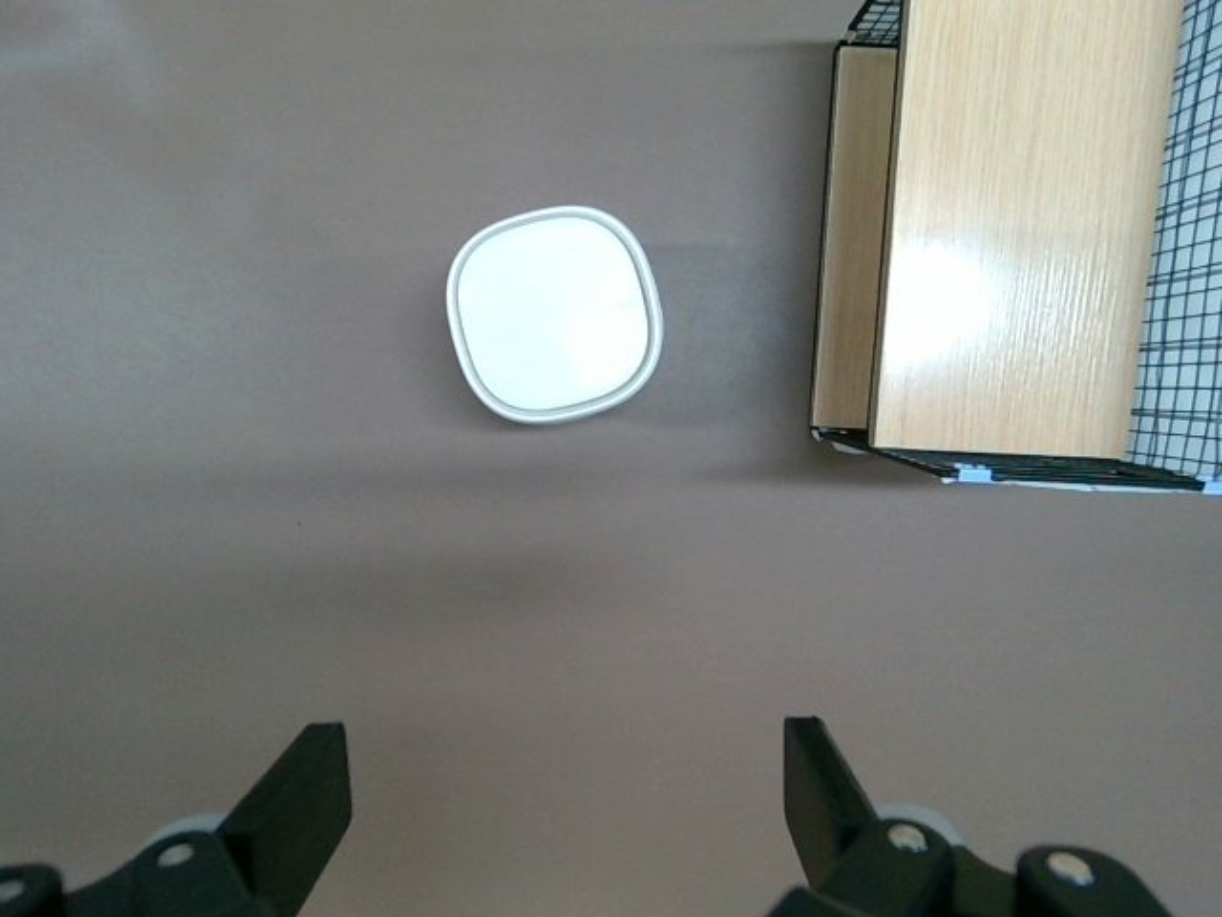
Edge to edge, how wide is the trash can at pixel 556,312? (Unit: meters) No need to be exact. 0.13
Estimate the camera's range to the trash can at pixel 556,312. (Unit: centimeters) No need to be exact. 46
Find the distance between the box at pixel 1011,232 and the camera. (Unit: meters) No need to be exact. 0.42
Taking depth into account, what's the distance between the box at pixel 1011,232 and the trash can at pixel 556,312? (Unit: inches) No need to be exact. 11
